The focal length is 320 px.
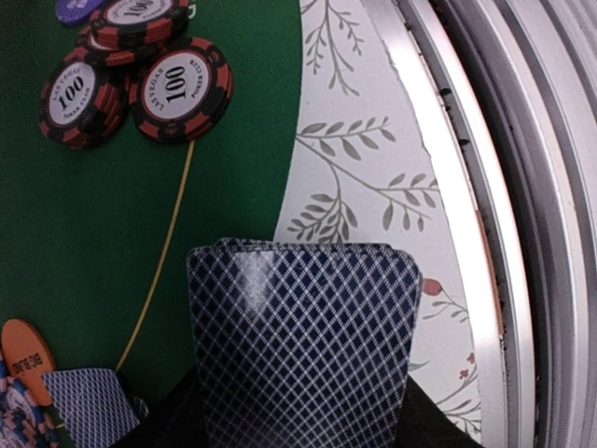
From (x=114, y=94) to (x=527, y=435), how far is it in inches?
9.41

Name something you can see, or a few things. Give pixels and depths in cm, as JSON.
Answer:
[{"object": "mat", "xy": [94, 234], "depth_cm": 11.0}, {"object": "deck", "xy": [303, 346], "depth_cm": 6.6}]

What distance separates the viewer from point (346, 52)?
0.336 feet

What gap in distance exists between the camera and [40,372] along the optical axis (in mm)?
110

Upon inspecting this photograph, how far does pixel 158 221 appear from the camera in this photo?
0.351 ft

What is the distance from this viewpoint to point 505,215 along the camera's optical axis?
111 millimetres

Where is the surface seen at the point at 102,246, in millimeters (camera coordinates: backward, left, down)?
(-110, 77, 11)

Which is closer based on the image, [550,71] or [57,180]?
[550,71]

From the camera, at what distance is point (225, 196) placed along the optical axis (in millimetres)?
104

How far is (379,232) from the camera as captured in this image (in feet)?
0.332

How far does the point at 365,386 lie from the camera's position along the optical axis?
6.7 centimetres

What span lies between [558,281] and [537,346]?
0.036m

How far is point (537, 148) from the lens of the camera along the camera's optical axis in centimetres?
9.6

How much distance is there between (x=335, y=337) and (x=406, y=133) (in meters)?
0.070

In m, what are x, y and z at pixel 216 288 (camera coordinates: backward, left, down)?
(-0.066, 0.017, 0.015)
